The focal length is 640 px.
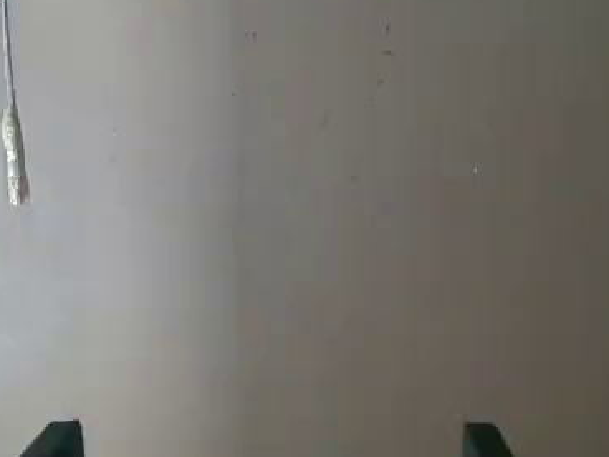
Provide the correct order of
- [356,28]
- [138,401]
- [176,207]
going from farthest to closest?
[138,401]
[176,207]
[356,28]

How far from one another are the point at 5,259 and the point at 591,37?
1.909 ft

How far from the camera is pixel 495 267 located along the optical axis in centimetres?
60.2

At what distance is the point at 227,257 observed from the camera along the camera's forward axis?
612 millimetres

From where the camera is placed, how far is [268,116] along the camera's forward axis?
58.3cm

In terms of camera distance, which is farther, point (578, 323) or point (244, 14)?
point (578, 323)

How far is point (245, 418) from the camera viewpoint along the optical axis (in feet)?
2.111

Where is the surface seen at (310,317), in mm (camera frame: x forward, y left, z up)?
(620, -6, -84)

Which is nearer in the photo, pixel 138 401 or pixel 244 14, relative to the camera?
pixel 244 14

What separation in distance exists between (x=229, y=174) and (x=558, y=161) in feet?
0.992

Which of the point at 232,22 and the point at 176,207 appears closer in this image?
the point at 232,22

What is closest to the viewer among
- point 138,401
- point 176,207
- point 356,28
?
point 356,28

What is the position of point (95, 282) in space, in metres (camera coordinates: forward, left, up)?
(0.623, 0.202, -0.051)

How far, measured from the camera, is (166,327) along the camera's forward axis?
0.628 meters

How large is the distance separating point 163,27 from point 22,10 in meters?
0.129

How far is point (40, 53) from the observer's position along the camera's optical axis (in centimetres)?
58.1

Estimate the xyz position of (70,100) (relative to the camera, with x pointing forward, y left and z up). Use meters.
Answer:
(0.589, 0.216, 0.119)

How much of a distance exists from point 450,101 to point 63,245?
15.28 inches

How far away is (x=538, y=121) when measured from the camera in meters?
0.573

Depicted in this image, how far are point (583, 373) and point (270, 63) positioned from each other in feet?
1.373

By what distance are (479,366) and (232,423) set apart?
24.9 centimetres

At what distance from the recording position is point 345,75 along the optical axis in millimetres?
573

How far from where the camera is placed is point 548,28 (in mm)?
556
